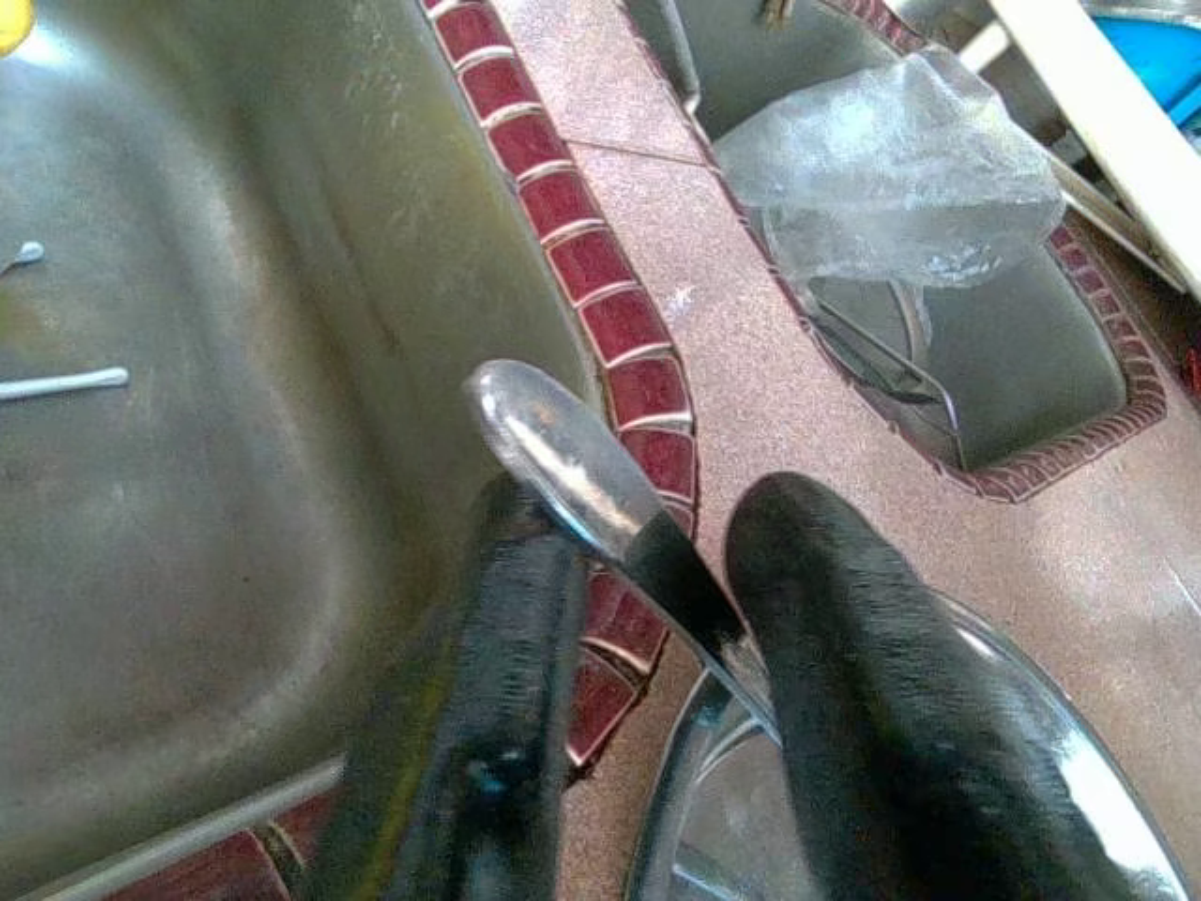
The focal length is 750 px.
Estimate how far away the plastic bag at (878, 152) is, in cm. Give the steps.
Physical span: about 15.9 cm
Endpoints: (842, 79), (945, 286)
Span in pixels = sqrt((945 - 842)^2 + (286 - 79)^2) = 231 px
Depth = focal length * physical span / span in pixels = 750 * 15.9 / 231 = 51.6 cm
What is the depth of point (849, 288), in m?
0.545
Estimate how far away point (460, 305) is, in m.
0.212
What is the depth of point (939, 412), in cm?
51.1
